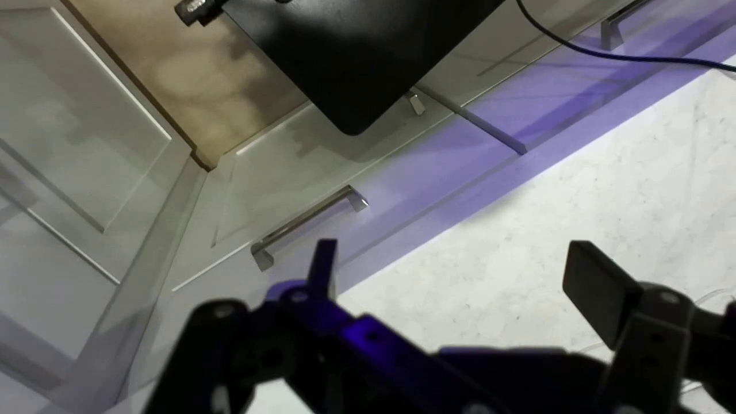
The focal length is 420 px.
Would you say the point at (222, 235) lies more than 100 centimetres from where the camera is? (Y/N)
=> N
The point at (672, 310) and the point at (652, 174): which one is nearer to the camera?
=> Pretty sure it's the point at (672, 310).
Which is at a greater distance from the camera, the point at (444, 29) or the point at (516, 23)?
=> The point at (516, 23) is more distant.
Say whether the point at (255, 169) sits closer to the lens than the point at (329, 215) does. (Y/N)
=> N
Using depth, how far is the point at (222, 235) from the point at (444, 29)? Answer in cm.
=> Roughly 44.9 centimetres.
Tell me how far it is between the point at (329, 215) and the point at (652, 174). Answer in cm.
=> I'd say 32.9 centimetres.
